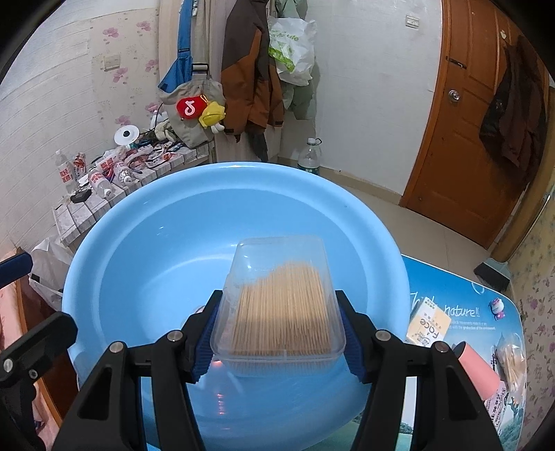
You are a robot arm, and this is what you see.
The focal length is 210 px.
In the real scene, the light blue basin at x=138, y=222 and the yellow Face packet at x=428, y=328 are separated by 12.5 inches, point to point.
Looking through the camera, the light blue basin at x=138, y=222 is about 7.2 inches away.
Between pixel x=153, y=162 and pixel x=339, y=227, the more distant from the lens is pixel x=153, y=162.
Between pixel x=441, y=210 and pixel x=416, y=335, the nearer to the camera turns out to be pixel x=416, y=335.
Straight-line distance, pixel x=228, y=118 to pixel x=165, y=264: 32.0 inches.
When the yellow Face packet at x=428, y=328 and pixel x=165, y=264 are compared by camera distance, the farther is pixel x=165, y=264.
